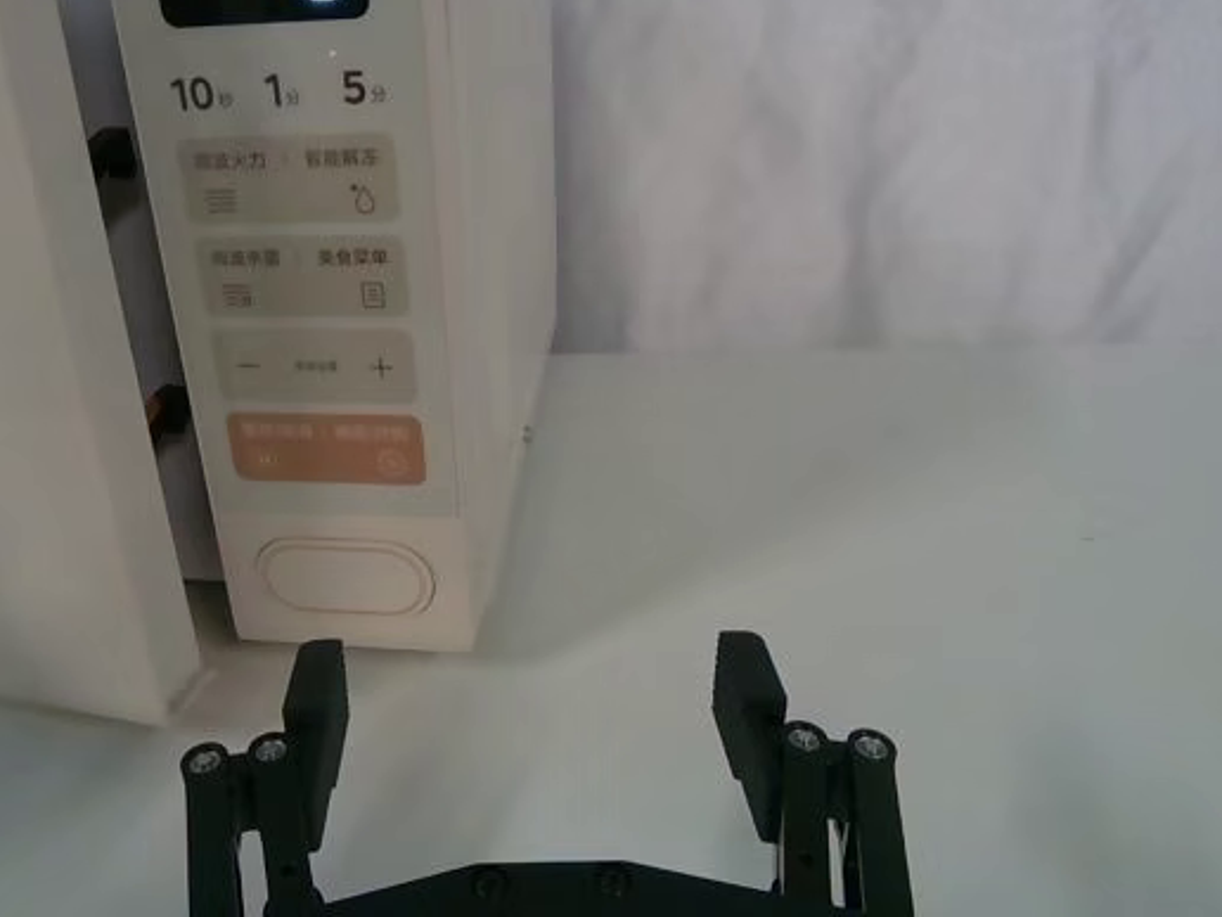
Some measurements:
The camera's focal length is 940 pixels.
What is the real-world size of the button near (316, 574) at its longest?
~5.6 cm

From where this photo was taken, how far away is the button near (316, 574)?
~28.9 cm

